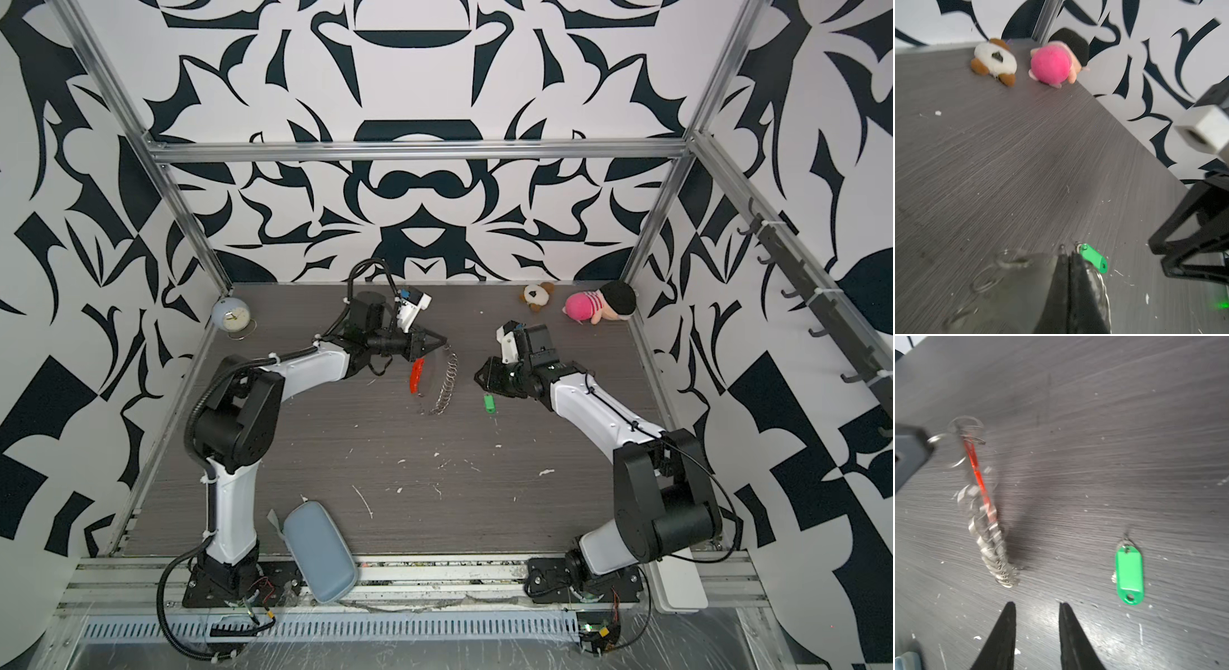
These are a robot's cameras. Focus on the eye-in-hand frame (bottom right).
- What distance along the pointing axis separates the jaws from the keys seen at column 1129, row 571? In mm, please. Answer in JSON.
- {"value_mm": 63}
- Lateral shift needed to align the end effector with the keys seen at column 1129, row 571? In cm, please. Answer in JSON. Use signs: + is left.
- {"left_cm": -8.5}
